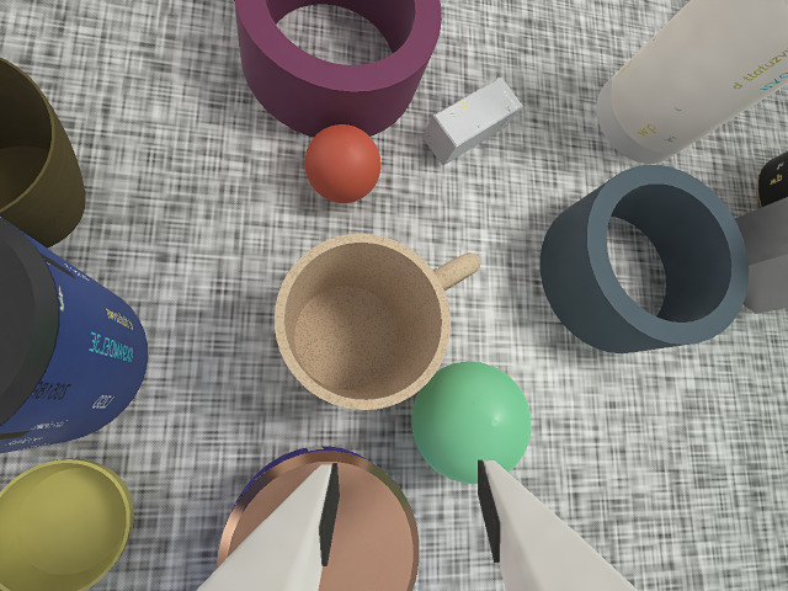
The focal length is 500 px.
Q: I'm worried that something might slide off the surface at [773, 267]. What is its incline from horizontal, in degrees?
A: ~90 degrees
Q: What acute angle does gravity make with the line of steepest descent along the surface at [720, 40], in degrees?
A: ~0 degrees
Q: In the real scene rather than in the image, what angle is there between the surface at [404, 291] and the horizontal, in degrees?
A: ~84 degrees
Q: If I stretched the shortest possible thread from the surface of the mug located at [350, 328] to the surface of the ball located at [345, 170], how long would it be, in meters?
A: ~0.037 metres
